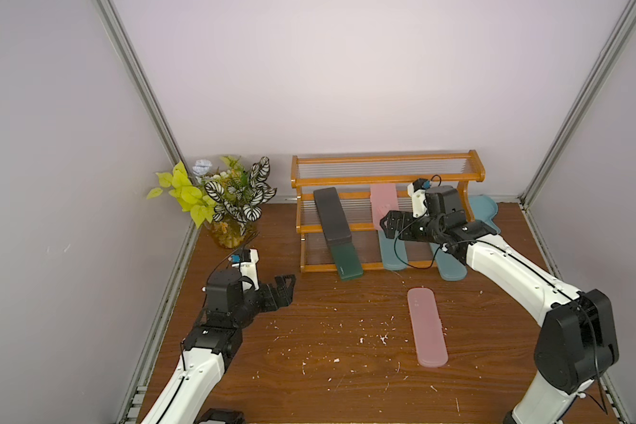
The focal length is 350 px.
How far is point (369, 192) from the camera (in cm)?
102.3
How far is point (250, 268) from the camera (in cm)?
74.8
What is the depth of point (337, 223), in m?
0.941
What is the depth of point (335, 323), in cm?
93.9
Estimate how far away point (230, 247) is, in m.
1.110
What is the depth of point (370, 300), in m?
0.980
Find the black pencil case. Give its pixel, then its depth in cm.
(337, 229), 94.2 cm
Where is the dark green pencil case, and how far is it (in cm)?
(348, 263), 103.0 cm
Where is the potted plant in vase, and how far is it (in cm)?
(224, 200), 88.0 cm
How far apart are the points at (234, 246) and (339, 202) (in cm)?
38.5
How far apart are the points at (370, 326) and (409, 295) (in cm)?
14.3
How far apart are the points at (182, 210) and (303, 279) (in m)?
0.385
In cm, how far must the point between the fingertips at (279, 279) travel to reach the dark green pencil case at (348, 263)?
25.9
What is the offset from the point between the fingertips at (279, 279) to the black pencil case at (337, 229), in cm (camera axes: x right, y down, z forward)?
13.8, -12.3, 10.5
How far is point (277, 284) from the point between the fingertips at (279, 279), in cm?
9.1
